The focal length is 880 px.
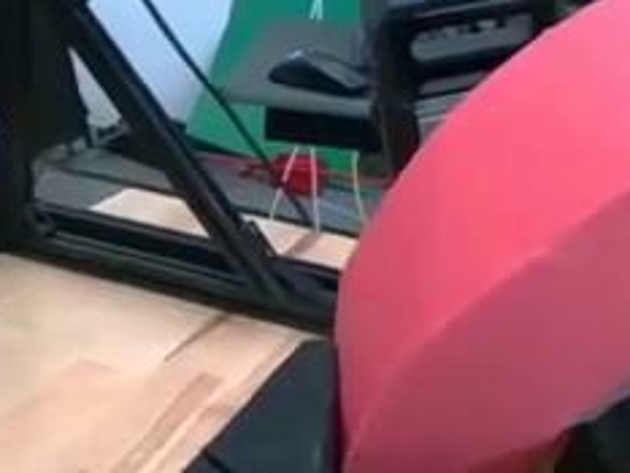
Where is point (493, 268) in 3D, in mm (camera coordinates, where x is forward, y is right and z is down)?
(70, 14, 3)

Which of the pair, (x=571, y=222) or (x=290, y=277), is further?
(x=290, y=277)

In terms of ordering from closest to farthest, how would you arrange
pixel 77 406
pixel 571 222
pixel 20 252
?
pixel 571 222, pixel 77 406, pixel 20 252

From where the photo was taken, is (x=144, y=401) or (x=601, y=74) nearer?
(x=601, y=74)

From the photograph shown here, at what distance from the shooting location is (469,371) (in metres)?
0.074

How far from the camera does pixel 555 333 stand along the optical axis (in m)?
0.071

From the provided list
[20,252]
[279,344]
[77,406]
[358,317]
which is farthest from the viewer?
[20,252]

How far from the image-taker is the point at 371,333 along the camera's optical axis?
83 millimetres

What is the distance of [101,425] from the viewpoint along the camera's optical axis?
506 millimetres

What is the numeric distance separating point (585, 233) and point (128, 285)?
639mm

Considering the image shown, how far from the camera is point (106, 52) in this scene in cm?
60.3

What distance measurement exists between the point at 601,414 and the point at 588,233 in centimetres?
2.2

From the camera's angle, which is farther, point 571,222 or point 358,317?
point 358,317

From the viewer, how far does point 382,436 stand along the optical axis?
7.9cm

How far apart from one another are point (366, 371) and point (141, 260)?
0.623 meters

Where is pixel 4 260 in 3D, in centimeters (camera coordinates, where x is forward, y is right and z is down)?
(70.1, -24.5, 1.9)

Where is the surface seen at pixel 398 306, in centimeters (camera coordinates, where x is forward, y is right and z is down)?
(7.9, 0.8, 0.6)

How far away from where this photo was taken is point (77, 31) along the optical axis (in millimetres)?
597

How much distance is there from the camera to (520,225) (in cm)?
7.0

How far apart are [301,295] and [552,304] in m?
0.564

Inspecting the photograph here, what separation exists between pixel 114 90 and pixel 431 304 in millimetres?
565

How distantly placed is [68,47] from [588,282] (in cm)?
60.3

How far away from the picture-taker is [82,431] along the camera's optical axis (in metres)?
0.498
